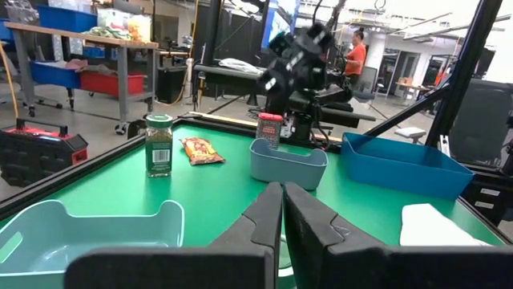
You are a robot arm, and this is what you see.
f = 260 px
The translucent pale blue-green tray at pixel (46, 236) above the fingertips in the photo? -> No.
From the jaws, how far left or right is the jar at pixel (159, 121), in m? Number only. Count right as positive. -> -0.183
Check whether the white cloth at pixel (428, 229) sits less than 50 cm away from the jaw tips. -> Yes.
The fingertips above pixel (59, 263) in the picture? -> Yes.
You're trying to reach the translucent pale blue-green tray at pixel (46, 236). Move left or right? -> left
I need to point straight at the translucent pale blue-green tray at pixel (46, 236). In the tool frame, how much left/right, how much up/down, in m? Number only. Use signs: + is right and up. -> -0.236, -0.127
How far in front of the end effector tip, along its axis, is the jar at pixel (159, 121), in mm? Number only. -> 337
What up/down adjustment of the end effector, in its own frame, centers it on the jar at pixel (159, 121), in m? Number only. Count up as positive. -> -0.056
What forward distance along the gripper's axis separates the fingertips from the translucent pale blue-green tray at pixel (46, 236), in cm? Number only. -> 12.7
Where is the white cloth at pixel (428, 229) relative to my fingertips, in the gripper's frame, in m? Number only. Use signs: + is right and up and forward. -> 0.256, -0.206, 0.241
